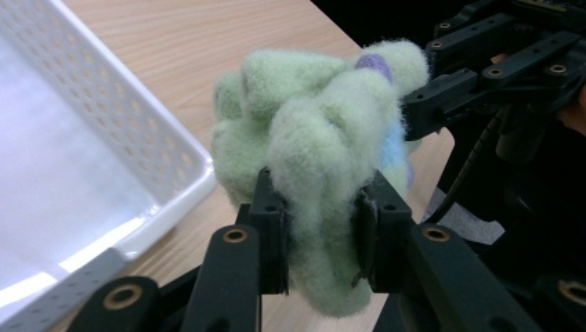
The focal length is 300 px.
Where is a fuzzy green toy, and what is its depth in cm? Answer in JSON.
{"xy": [310, 123], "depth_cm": 7.2}
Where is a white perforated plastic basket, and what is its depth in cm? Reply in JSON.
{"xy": [107, 174], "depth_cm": 21.9}
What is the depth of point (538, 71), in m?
0.134
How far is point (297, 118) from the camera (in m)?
0.073
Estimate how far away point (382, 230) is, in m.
0.071
